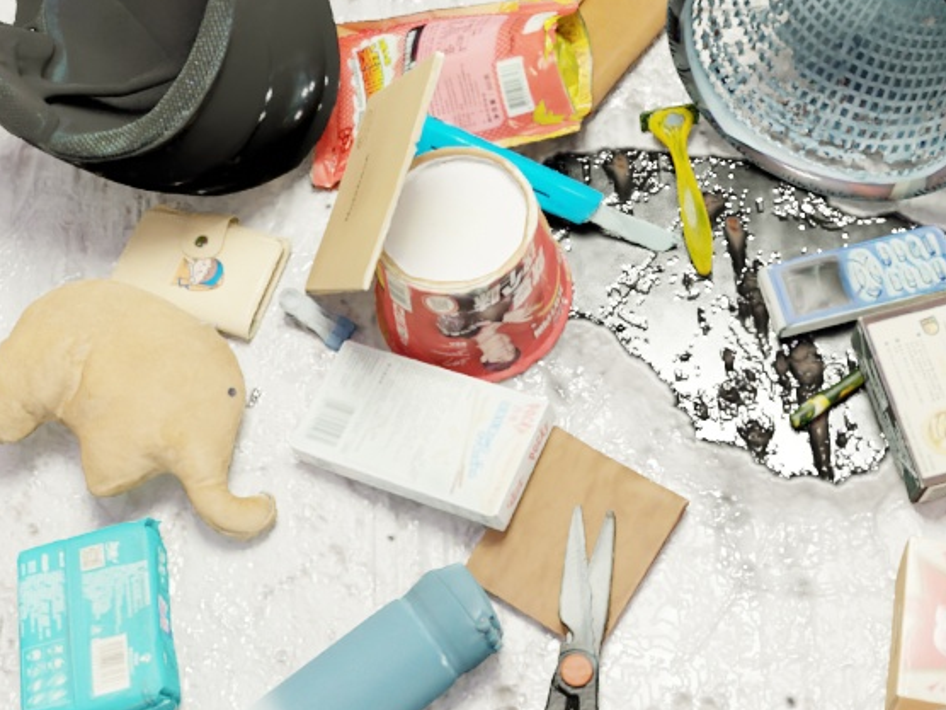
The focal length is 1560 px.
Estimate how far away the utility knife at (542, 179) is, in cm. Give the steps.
Edges: (419, 132), (673, 246)
True size across the view ≈ 19.1 cm
Apparent size = √((673 - 419)² + (246 - 132)²) = 278 px
Distance from the camera = focal length × true size / apparent size = 1560 × 19.1 / 278 = 107.2 cm
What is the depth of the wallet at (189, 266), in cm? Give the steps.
Edges: (134, 227), (273, 297)
True size across the view ≈ 11.0 cm
Apparent size = √((273 - 134)² + (297 - 227)²) = 156 px
Distance from the camera = focal length × true size / apparent size = 1560 × 11.0 / 156 = 110.0 cm
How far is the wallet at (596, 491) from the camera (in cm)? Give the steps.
Edges: (619, 463), (527, 617)
True size across the view ≈ 11.2 cm
Apparent size = √((619 - 527)² + (617 - 463)²) = 179 px
Distance from the camera = focal length × true size / apparent size = 1560 × 11.2 / 179 = 97.6 cm
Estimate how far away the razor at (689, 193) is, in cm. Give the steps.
Edges: (653, 110), (710, 275)
True size across the view ≈ 12.1 cm
Apparent size = √((710 - 653)² + (275 - 110)²) = 175 px
Distance from the camera = focal length × true size / apparent size = 1560 × 12.1 / 175 = 107.9 cm
